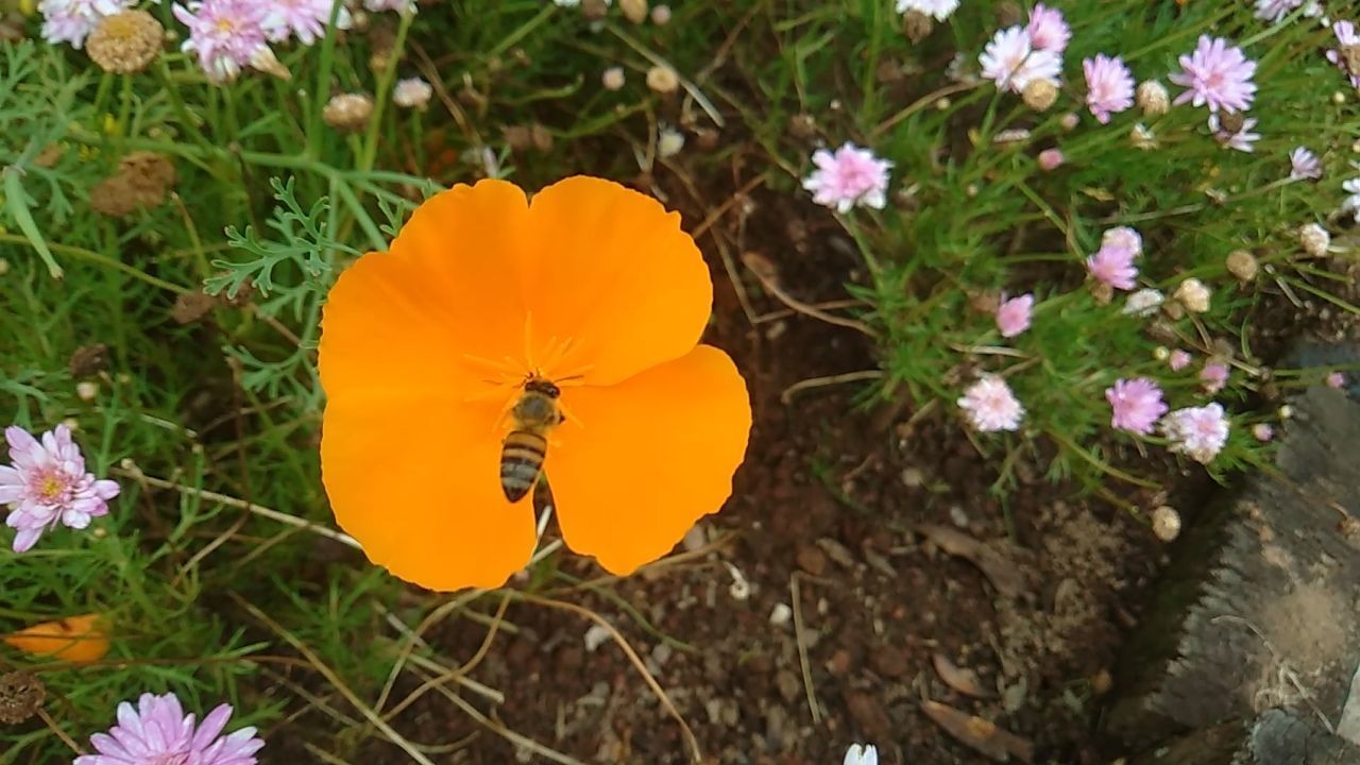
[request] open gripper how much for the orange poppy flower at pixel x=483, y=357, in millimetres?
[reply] about 46 millimetres
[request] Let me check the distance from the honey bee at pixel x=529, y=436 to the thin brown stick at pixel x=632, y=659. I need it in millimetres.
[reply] about 57 millimetres
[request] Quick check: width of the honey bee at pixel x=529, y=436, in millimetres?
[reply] about 4 millimetres
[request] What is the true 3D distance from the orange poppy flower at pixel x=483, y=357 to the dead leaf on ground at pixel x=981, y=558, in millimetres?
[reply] about 83 millimetres
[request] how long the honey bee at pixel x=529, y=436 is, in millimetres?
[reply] about 14 millimetres
